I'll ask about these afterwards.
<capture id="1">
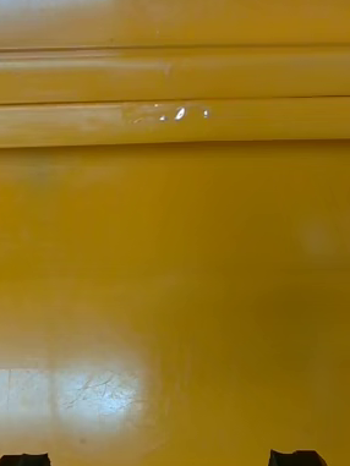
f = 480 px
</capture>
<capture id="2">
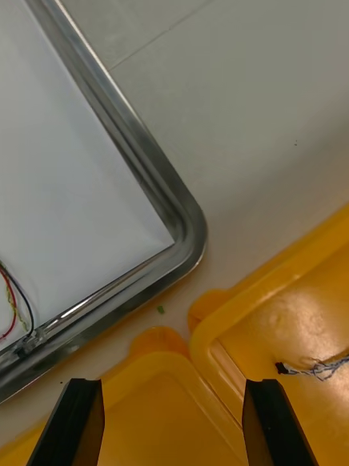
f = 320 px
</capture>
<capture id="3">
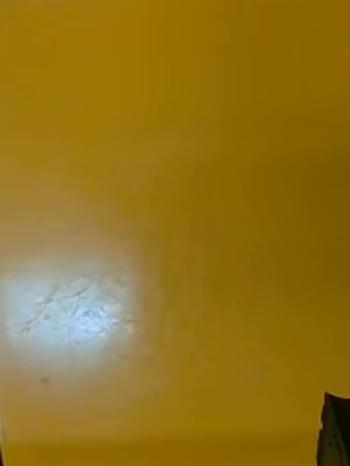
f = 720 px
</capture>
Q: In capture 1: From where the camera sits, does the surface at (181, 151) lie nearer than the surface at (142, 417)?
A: Yes
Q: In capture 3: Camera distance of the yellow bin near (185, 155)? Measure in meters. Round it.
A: It's about 0.27 m away.
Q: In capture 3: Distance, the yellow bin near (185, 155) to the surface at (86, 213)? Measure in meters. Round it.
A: Roughly 0.04 m in a straight line.
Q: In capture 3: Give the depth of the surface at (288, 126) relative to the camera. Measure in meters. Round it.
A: The surface at (288, 126) sits about 0.26 m away.
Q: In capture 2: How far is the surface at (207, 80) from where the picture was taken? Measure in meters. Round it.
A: That's 0.27 m.
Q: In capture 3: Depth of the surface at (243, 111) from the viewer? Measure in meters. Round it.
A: Approximately 0.26 m.
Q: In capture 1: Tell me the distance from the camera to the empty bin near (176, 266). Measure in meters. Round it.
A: Maybe 0.26 m.
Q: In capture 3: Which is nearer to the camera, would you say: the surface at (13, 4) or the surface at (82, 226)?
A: The surface at (13, 4) is nearer the lens.
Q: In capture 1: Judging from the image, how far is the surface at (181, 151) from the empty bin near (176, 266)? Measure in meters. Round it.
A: Around 0.06 m.
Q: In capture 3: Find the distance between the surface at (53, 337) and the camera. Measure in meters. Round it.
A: The depth is 0.31 m.
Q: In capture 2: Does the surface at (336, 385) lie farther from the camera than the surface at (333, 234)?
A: Yes
